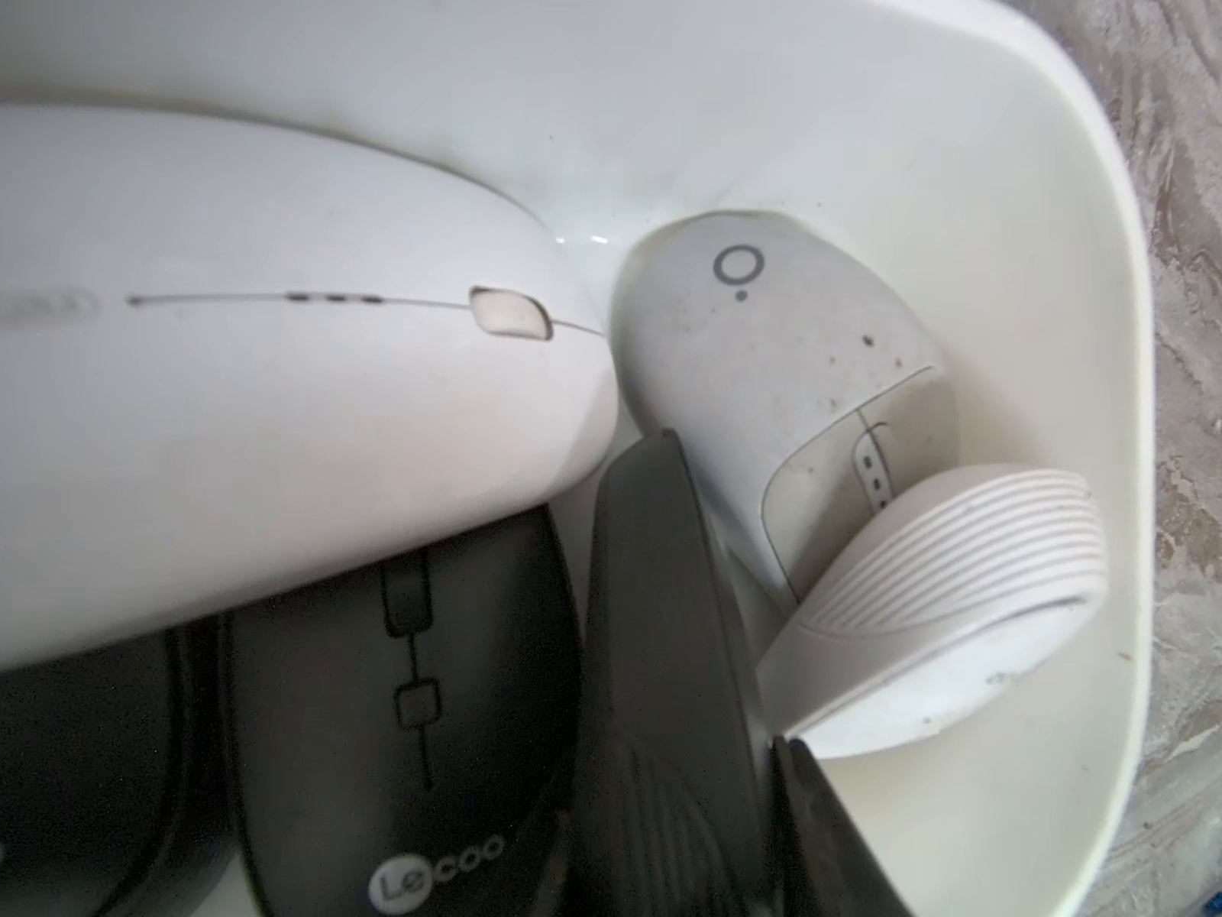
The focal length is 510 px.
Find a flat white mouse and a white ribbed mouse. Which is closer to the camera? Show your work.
Flat white mouse: pixel (282, 358), depth ≈ 6.3 cm
White ribbed mouse: pixel (941, 589), depth ≈ 8.7 cm
Comparison: 6.3 < 8.7
Closer to the camera: flat white mouse
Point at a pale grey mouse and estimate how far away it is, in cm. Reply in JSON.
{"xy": [757, 342], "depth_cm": 10.4}
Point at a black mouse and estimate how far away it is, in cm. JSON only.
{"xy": [408, 714], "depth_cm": 8.6}
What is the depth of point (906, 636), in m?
0.088
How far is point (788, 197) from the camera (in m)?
0.101
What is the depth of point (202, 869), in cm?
8.0
